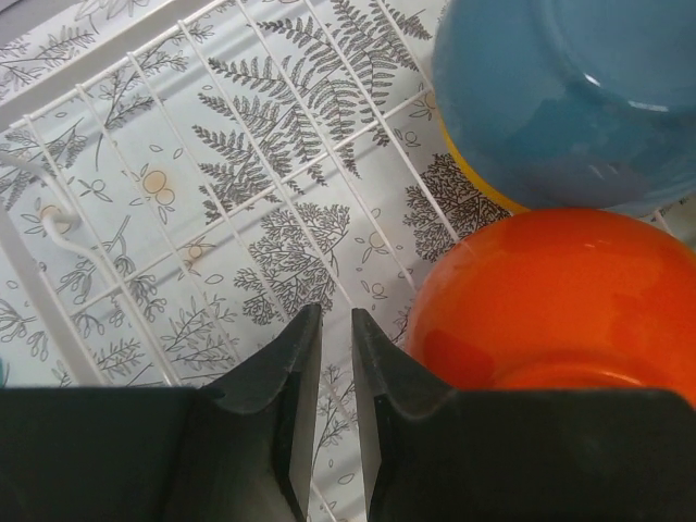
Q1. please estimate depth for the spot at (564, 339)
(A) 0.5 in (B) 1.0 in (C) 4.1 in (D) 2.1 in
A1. C

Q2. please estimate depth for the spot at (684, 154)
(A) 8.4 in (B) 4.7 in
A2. B

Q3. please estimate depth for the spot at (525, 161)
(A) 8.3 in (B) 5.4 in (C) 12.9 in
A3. B

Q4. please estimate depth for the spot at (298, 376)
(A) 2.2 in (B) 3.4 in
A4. B

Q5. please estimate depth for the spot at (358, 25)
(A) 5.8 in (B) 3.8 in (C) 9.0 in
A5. C

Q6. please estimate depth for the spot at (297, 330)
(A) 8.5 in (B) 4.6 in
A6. B

